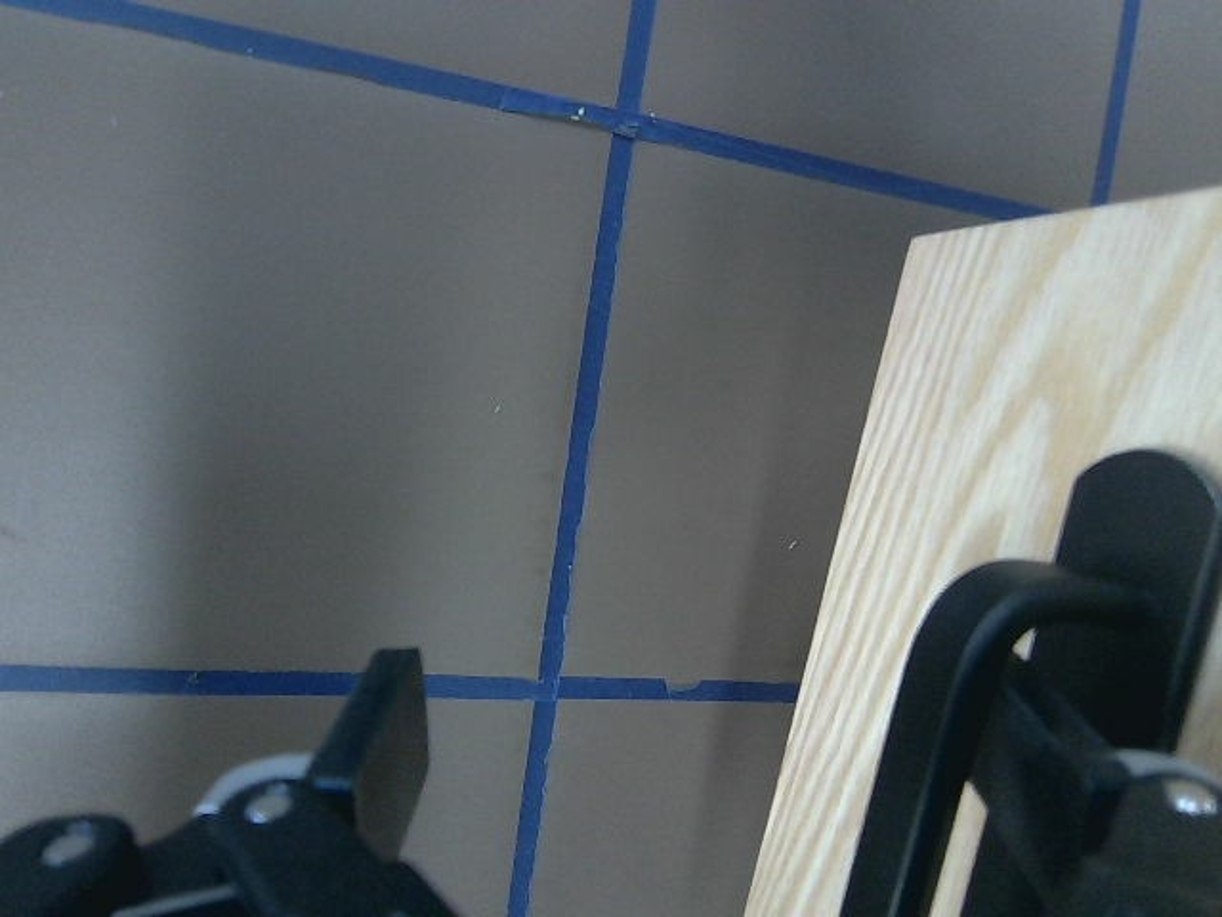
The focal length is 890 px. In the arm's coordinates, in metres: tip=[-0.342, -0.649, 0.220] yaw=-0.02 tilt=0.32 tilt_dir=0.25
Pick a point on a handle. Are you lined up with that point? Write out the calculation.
Handle: at (955, 725)
Where the gripper would land: (503, 491)
Gap right in the image ≈ 0.026 m
Gap up in the image ≈ 0.003 m
Image right, in the arm's axes = (cos(yaw), sin(yaw)) = (cos(-0.02), sin(-0.02)) = (1.000, -0.020)
Image up, in the arm's axes = (-sin(yaw), cos(yaw)) = (0.020, 1.000)
Move = gap right × image right + gap up × image up = 0.026 × (1.000, -0.020) + 0.003 × (0.020, 1.000) = (0.026, 0.002) m
Target = tip + move = (-0.342, -0.649) + (0.026, 0.002) = (-0.316, -0.647) m
Length of the move = √(0.026² + 0.002²) = 0.026 m
Lined up (within 0.02 m)? 0.026 ≥ 0.02, so no
